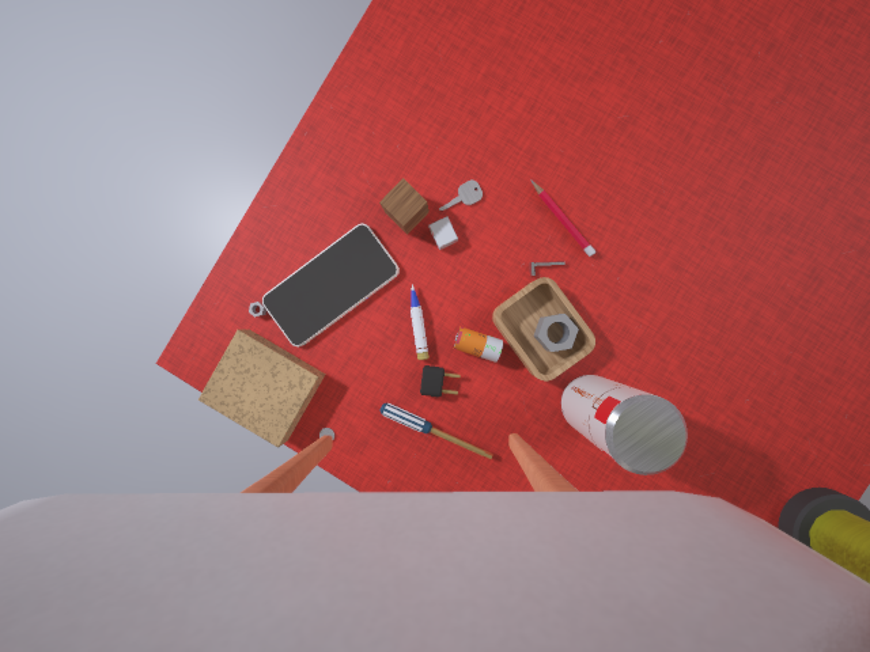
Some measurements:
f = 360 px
Query: Fingers closer to the battery or the tray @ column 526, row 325?
Result: The battery
Query: camera view, up or down, to get the fingers pointed at the nut @ column 566, row 337
Result: Up
Query: How should the TCP move, along its own three axes, to reach the block @ column 443, row 232, in centimetres?
Result: Right 1.2 centimeters, up 15.6 centimeters, forward 24.2 centimeters
